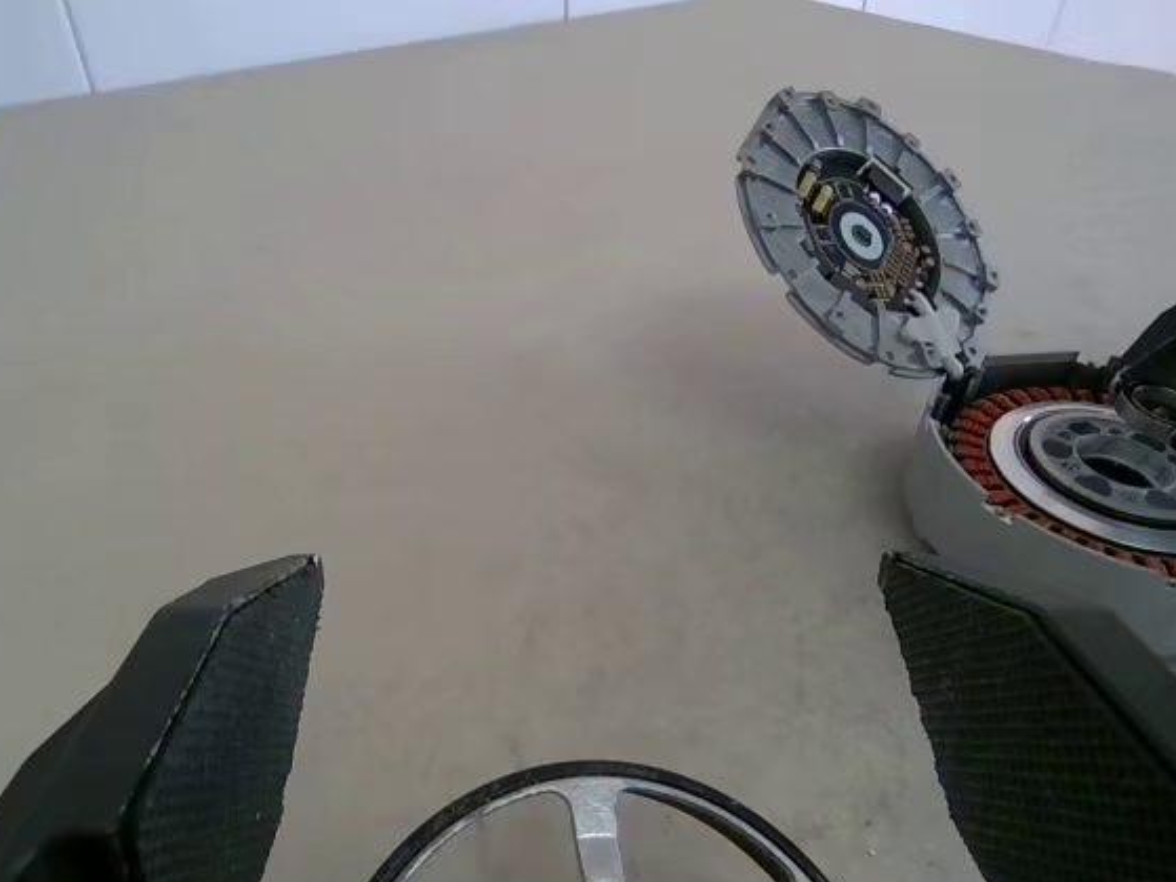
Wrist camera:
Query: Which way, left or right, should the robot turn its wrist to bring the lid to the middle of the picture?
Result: right
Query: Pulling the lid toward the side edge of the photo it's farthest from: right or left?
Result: left
